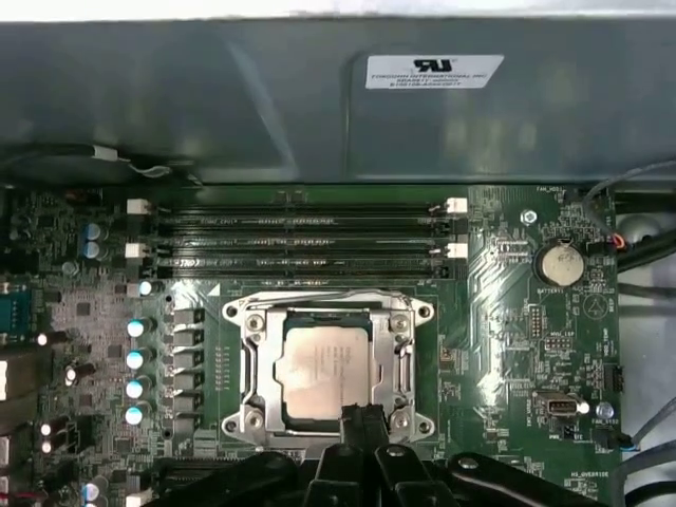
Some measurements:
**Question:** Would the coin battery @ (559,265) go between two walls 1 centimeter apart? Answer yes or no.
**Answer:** no

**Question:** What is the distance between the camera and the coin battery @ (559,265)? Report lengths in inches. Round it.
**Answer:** 8 inches

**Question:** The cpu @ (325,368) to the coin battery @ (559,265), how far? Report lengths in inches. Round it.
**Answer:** 5 inches

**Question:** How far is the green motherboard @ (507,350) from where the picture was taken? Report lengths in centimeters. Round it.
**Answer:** 20 centimeters

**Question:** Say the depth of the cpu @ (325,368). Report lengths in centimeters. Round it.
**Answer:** 20 centimeters

